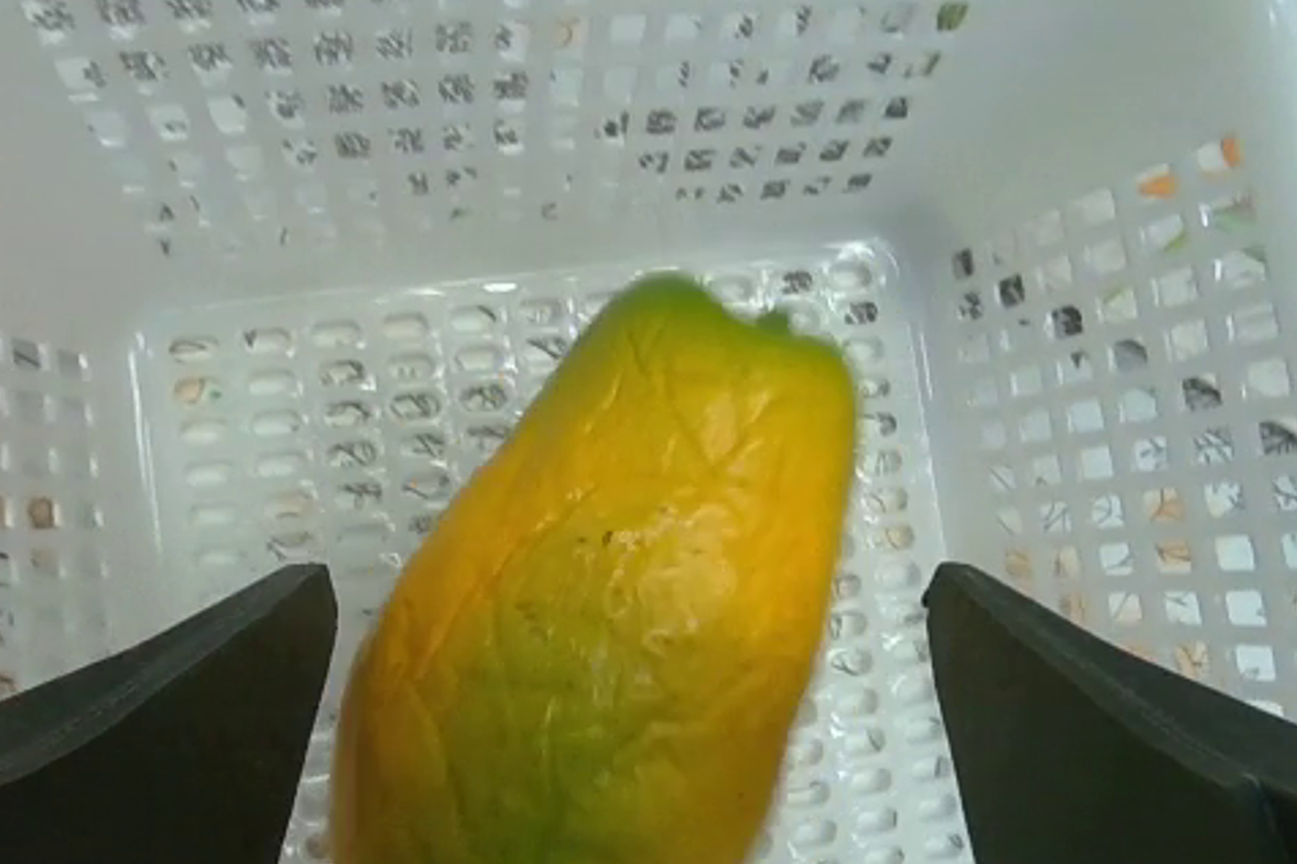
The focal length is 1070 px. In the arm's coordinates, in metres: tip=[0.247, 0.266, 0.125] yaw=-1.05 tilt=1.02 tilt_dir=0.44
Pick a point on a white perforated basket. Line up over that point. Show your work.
White perforated basket: pixel (213, 170)
Where the gripper would land: (625, 593)
Offset right in the picture ≈ -0.072 m
Offset up in the picture ≈ 0.079 m
Picture right, in the arm's axes = (cos(yaw), sin(yaw)) = (cos(-1.05), sin(-1.05)) = (0.498, -0.867)
Picture up, in the arm's axes = (-sin(yaw), cos(yaw)) = (0.867, 0.498)
Move = offset right × picture right + offset up × picture up = -0.072 × (0.498, -0.867) + 0.079 × (0.867, 0.498) = (0.033, 0.102) m
New position = tip + move = (0.247, 0.266) + (0.033, 0.102) = (0.280, 0.368) m
Length of the move = √(0.033² + 0.102²) = 0.107 m
Lined up to begin with (within 0.02 m)? 0.107 ≥ 0.02, so no
